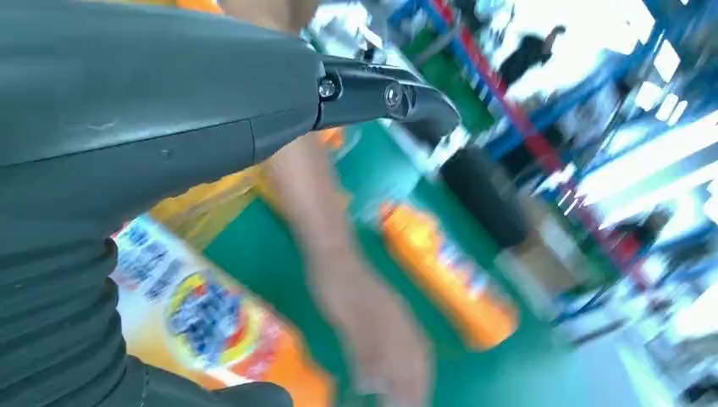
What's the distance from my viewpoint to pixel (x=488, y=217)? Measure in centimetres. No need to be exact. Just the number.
84
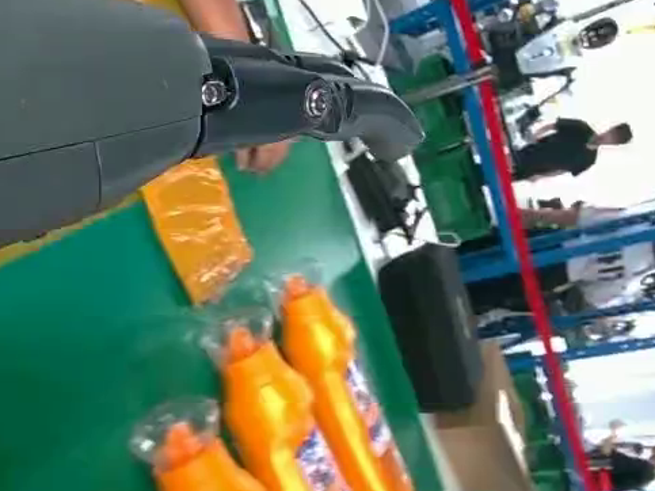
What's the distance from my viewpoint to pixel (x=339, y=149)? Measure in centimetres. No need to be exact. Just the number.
92
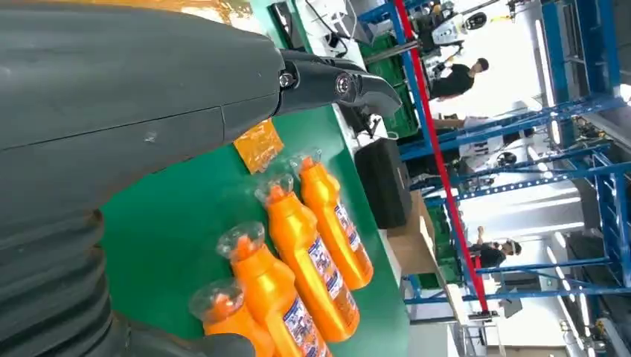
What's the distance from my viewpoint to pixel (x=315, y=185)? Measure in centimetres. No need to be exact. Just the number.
59
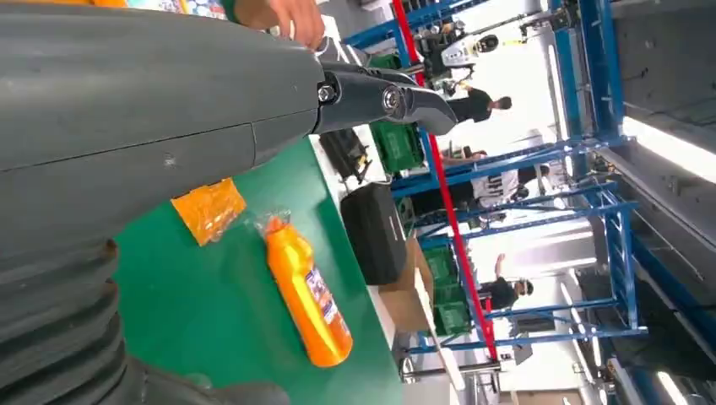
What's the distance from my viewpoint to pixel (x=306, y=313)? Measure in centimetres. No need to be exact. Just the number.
60
